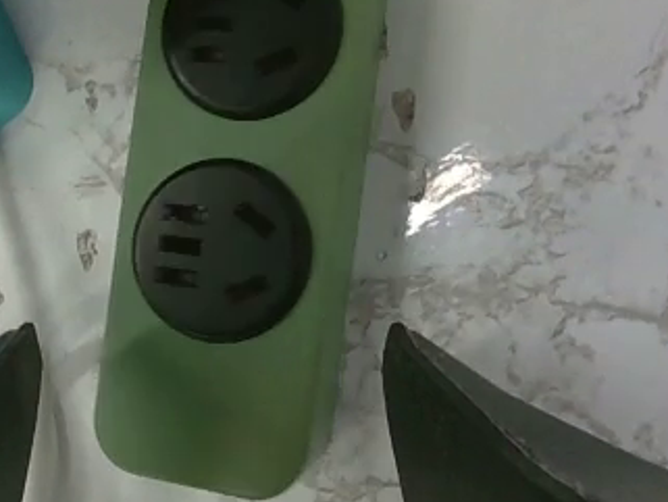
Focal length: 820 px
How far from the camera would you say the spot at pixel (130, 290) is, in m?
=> roughly 0.17 metres
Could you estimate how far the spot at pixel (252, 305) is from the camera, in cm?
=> roughly 16 centimetres
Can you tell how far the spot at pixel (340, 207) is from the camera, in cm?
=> roughly 16 centimetres
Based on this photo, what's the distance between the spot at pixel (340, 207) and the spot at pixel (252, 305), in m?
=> roughly 0.03 metres
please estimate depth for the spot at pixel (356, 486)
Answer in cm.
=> roughly 18 centimetres
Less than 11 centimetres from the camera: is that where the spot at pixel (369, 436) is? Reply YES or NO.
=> NO
